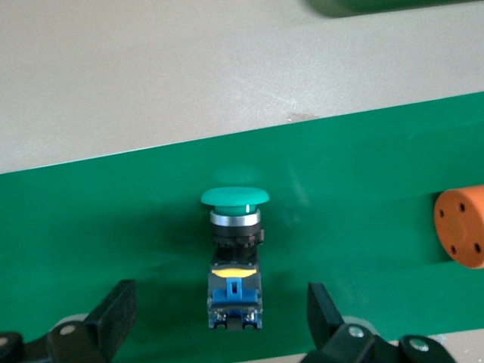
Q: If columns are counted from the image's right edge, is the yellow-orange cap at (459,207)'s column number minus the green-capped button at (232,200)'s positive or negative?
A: negative
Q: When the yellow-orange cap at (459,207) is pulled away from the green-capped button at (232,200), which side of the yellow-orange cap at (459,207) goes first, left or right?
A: right
